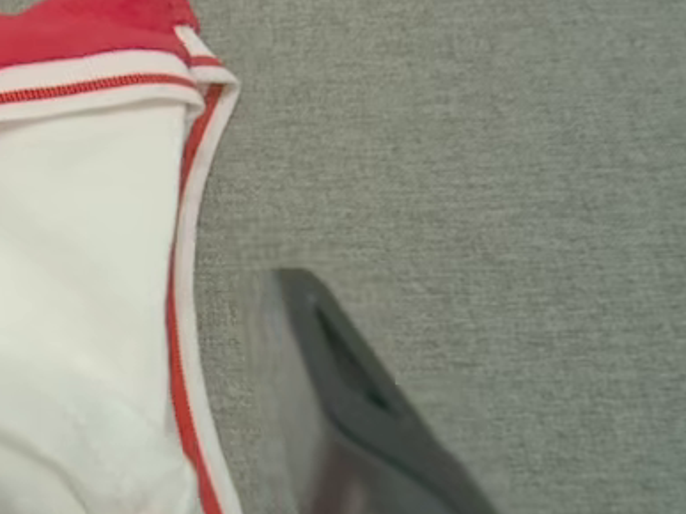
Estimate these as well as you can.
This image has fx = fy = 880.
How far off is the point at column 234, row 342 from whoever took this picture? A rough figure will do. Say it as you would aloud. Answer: one hundred ninety-five millimetres
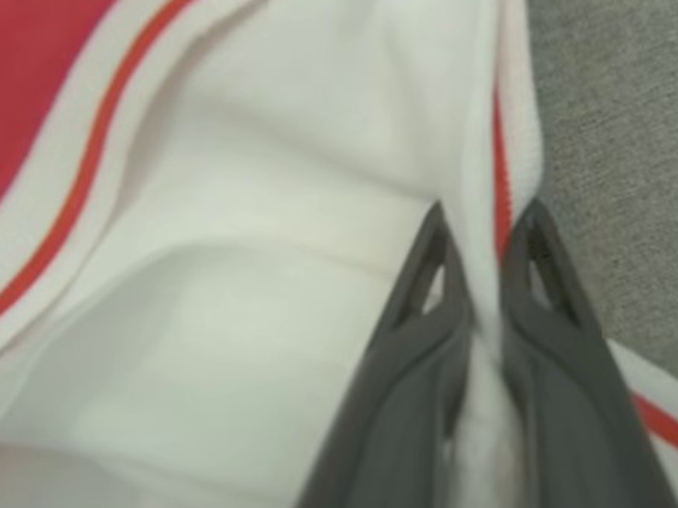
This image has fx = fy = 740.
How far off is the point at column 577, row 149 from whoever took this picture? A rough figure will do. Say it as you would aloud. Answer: one hundred forty-seven millimetres
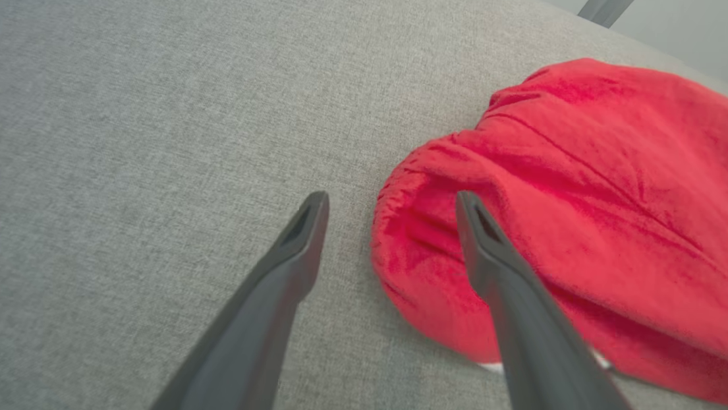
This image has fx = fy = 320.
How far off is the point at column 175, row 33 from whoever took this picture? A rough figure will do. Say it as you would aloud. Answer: one hundred seventy-nine millimetres
